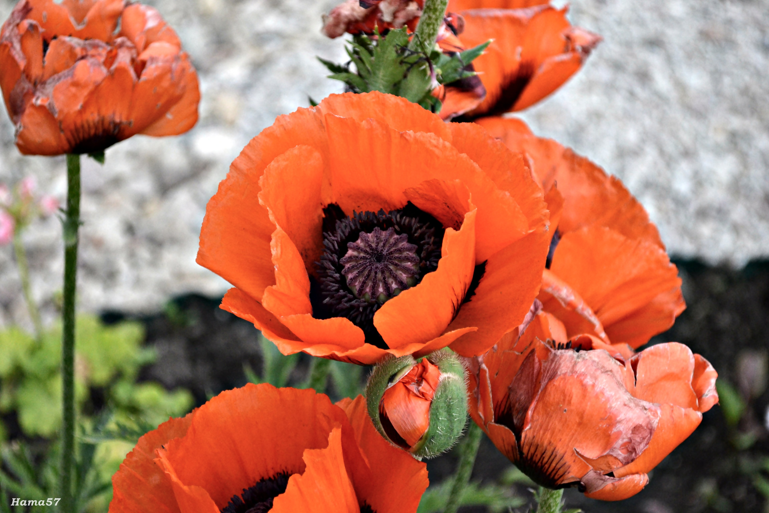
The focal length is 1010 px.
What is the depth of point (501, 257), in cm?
34.2
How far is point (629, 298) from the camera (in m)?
0.39
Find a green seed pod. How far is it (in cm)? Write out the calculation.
Pixel: (419, 402)
Opposite edges: (394, 357), (445, 450)
Size in the image = √((445 - 394)² + (450 - 357)²) = 106 px
Real size ≈ 3.5 cm
Depth = focal length × real size / size in the image = 1010 × 3.5 / 106 = 33.3 cm
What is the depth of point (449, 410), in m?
0.33
